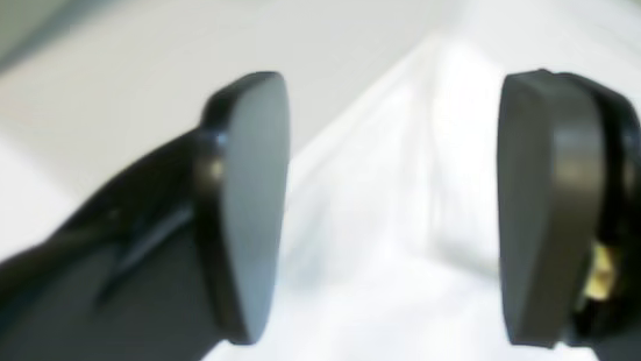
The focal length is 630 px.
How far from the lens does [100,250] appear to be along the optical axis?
7.6cm

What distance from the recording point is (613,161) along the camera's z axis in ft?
0.260

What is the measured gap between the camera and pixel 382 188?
254mm

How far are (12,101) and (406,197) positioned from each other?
0.144 m

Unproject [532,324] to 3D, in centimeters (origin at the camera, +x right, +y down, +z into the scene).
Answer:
(3.1, 2.1, 8.9)

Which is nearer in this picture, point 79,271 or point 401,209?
point 79,271

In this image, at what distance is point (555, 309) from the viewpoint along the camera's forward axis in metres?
0.086

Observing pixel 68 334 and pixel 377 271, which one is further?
pixel 377 271

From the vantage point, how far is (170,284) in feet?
0.289

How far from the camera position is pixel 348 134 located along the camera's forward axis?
0.267 m

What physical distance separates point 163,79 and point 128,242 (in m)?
0.185

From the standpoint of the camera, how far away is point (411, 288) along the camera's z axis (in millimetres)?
228

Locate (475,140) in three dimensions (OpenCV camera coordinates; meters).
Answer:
(0.073, -0.019, 0.289)

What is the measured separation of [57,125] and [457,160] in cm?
15.6

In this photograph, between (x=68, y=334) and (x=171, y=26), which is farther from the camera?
(x=171, y=26)

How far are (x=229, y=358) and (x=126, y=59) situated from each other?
0.124 m

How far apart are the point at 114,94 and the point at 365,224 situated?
0.103 metres

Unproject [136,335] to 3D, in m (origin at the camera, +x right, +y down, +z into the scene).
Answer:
(-0.022, 0.019, 0.083)

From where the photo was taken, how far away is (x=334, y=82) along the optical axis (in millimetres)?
282

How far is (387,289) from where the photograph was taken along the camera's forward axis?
8.88 inches
